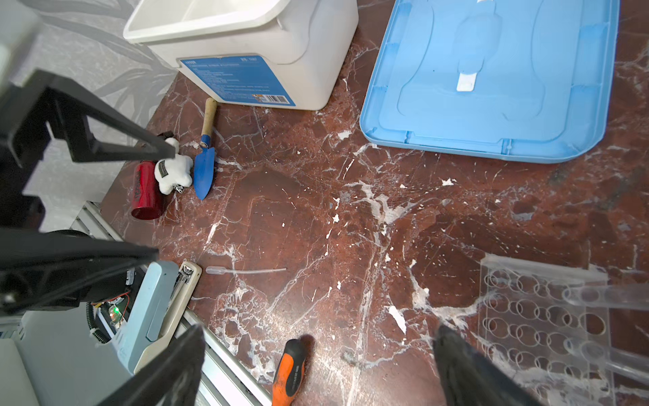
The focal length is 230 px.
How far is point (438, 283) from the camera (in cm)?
24.7
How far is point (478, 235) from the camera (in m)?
0.246
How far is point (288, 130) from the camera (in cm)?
40.0
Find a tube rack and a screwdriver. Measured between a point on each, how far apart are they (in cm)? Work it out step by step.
Tube rack: pixel (541, 323), depth ≈ 20.6 cm
Screwdriver: pixel (290, 369), depth ≈ 25.3 cm
Offset in the image plane ≈ 24.3 cm
Depth offset = 25.3 - 20.6 = 4.7 cm
Total distance = √(offset in the image plane² + depth offset²) = √(24.3² + 4.7²) = 24.8 cm
